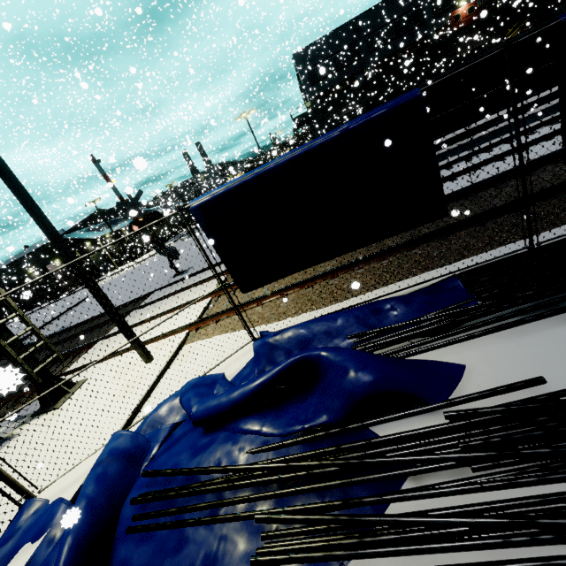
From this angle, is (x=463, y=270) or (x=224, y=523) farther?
(x=463, y=270)

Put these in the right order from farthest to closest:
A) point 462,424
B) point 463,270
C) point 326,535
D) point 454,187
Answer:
point 454,187 > point 463,270 > point 462,424 > point 326,535

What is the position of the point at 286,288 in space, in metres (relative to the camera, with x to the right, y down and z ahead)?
(0.11, 0.15, 7.48)

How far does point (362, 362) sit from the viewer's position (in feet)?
11.6

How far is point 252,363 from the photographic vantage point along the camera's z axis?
18.3 ft

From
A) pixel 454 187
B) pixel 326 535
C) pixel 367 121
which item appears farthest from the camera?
pixel 454 187

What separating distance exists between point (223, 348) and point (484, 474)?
526cm

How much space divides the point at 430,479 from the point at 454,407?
844mm

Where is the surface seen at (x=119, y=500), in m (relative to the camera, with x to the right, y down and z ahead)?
(-2.16, 2.89, 3.75)

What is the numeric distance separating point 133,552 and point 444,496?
3380 millimetres

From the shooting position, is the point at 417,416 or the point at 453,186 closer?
the point at 417,416

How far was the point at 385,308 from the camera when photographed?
492cm

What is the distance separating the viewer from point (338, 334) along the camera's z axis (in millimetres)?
4855

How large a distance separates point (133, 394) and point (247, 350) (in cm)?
272

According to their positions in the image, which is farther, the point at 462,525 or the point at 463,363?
the point at 463,363

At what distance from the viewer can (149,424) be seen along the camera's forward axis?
5.00m

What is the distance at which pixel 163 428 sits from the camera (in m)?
4.73

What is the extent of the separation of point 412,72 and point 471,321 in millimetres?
45983

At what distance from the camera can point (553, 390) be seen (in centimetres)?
285

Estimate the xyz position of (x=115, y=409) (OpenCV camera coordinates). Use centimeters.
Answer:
(-358, 269, 604)

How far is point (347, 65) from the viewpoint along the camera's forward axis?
3772cm

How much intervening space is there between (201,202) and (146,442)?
4.10 meters

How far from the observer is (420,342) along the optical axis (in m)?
3.99
